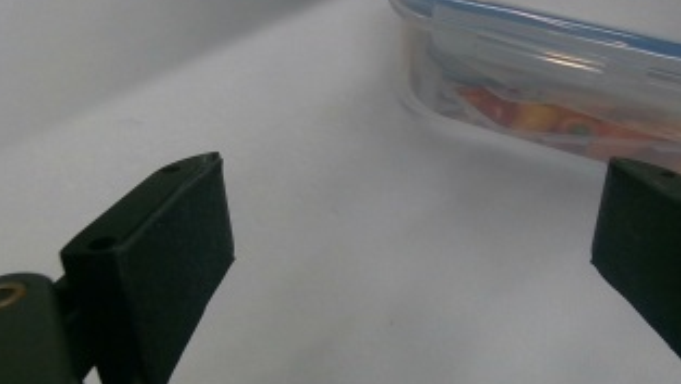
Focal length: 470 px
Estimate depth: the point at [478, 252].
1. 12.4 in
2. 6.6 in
2
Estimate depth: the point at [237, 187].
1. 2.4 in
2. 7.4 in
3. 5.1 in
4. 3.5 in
2
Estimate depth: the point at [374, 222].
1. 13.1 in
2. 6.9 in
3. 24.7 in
2
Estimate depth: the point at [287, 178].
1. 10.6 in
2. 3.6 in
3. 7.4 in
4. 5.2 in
3
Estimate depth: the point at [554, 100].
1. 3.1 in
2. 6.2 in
2
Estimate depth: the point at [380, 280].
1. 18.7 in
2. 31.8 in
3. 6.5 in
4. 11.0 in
3
